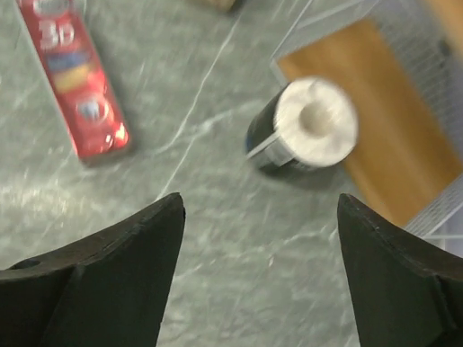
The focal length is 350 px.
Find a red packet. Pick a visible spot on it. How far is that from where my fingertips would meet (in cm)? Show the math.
Where the fingertips would meet: at (259, 202), depth ≈ 14.9 cm
Red packet: at (68, 57), depth ≈ 37.6 cm
Forward = object depth − fingertip depth = 37.6 − 14.9 = 22.7 cm
Right of the fingertips ≈ -21.3 cm
Down from the fingertips ≈ -12.7 cm
Straight-line distance = √(forward² + right² + down²) = √(22.7² + (-21.3)² + (-12.7)²) = 33.6 cm
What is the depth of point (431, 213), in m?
0.519
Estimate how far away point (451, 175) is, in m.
0.539
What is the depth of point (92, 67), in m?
0.380
